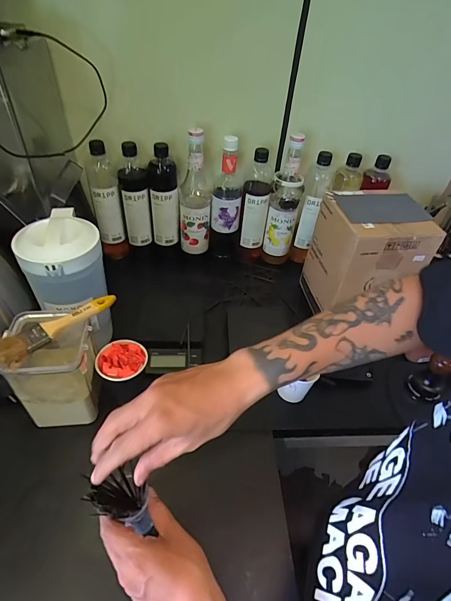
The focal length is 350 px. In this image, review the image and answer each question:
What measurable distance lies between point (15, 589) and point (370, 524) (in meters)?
0.42

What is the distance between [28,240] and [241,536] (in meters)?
0.51

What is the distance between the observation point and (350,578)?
0.35 m

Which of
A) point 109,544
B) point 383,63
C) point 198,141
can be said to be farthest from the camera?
point 198,141

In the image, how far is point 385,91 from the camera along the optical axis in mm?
636

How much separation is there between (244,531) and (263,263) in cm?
59.7

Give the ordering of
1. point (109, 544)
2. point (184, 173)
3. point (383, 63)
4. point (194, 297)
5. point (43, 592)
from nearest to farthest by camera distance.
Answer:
point (109, 544) < point (43, 592) < point (383, 63) < point (184, 173) < point (194, 297)

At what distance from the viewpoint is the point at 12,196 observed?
642 mm

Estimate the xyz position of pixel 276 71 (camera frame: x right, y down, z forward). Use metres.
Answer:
(0.079, -0.357, 0.545)

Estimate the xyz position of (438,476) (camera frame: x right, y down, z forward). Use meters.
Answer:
(0.180, 0.149, 0.295)

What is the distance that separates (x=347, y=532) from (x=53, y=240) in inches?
20.73

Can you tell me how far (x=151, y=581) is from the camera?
354mm

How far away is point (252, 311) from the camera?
76.3 centimetres

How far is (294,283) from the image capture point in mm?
873

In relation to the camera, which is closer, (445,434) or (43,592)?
(445,434)

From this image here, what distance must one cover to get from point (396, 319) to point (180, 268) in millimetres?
587

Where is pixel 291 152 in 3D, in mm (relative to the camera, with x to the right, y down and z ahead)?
(137, -310, 729)

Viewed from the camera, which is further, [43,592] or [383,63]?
[383,63]

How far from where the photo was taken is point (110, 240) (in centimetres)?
82.8

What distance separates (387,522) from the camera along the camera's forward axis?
0.32m

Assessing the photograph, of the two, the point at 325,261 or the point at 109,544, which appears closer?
the point at 109,544

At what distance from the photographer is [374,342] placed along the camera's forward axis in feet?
1.22

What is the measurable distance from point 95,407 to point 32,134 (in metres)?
0.51
